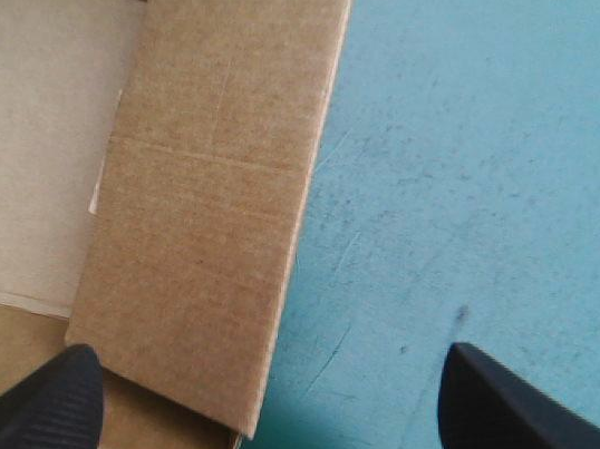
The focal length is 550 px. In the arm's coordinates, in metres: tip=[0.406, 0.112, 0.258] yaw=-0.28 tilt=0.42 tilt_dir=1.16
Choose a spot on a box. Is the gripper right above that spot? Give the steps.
Box: at (19, 80)
Spot straight below the gripper: (255, 344)
Gap right in the image ≈ -0.124 m
Gap up in the image ≈ 0.125 m
Image right, in the arm's axes = (cos(yaw), sin(yaw)) = (cos(-0.28), sin(-0.28)) = (0.961, -0.276)
Image up, in the arm's axes = (-sin(yaw), cos(yaw)) = (0.276, 0.961)
Move = gap right × image right + gap up × image up = -0.124 × (0.961, -0.276) + 0.125 × (0.276, 0.961) = (-0.085, 0.154) m
Target = tip + move = (0.406, 0.112) + (-0.085, 0.154) = (0.321, 0.266) m
Distance to move = √((-0.085)² + 0.154²) = 0.176 m
Lined up (within 0.02 m)? 0.176 ≥ 0.02, so no
